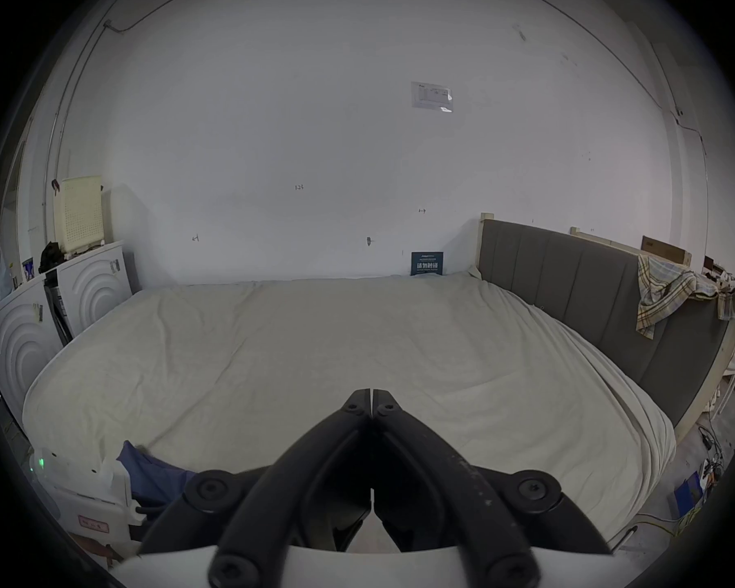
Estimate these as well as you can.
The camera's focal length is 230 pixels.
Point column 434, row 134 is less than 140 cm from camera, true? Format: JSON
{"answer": true}

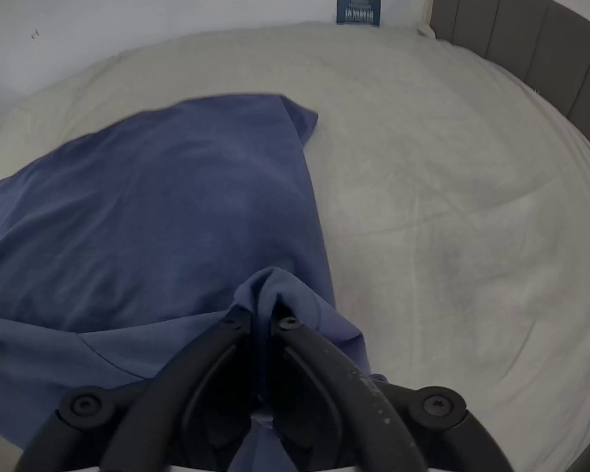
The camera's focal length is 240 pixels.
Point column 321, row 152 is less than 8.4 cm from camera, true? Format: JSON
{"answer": false}

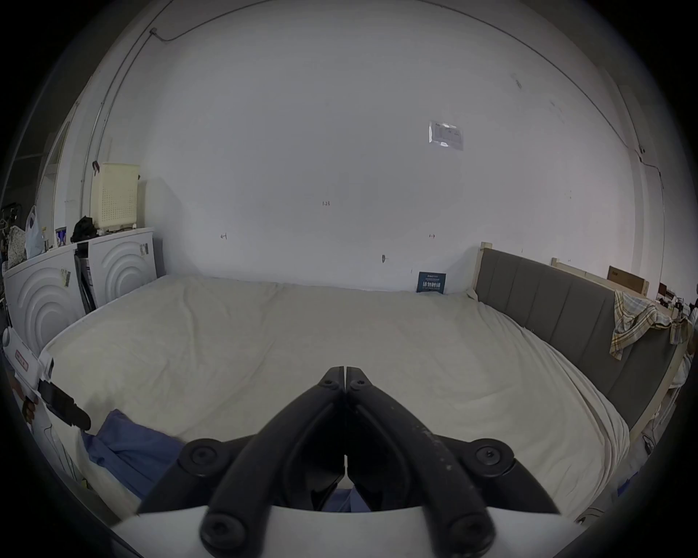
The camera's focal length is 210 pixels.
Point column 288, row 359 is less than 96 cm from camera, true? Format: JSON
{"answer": true}

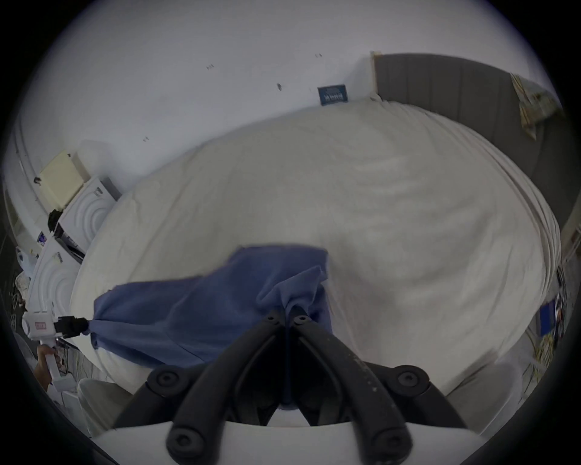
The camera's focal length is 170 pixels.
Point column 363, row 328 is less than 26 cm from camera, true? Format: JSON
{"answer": true}

